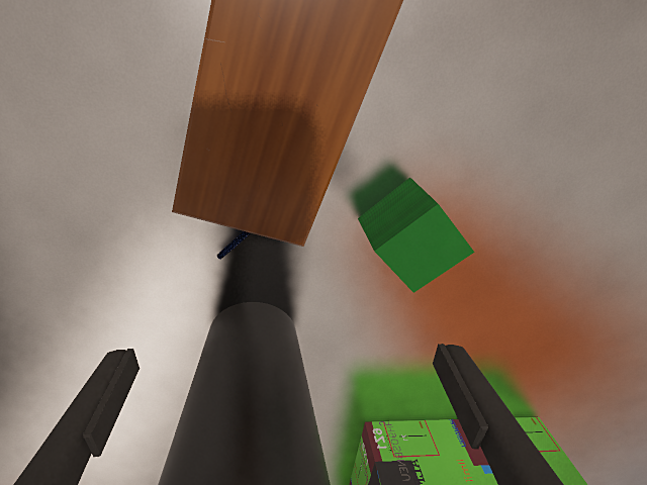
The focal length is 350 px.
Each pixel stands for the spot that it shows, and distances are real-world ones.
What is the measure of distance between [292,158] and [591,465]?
356 millimetres

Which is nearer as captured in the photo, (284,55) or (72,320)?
(284,55)

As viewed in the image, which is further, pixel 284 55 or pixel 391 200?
pixel 391 200

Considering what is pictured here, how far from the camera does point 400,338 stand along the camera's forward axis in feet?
0.65

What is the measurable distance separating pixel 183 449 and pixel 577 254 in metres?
0.20

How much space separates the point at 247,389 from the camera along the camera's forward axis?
0.12 metres

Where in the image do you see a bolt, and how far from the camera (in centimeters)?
(233, 245), 14.9 centimeters

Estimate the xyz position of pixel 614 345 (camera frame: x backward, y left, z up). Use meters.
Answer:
(-0.225, -0.172, -0.061)

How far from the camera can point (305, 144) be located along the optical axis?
0.363 ft

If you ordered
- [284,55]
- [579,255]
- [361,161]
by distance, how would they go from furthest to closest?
[579,255], [361,161], [284,55]

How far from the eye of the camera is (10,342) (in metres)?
0.16

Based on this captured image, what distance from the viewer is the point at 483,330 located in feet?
0.67

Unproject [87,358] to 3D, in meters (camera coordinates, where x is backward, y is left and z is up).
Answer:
(-0.175, 0.126, -0.061)

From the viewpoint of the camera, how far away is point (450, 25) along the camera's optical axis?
0.12 meters

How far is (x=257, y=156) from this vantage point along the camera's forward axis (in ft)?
0.36

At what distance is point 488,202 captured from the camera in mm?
162

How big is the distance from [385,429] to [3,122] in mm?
253

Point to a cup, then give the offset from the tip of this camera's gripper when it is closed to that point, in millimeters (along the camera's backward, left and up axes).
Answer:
[248,407], offset (-20, 15, -24)

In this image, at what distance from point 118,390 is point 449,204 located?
0.464 feet

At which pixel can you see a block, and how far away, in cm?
(413,235), 13.2 cm
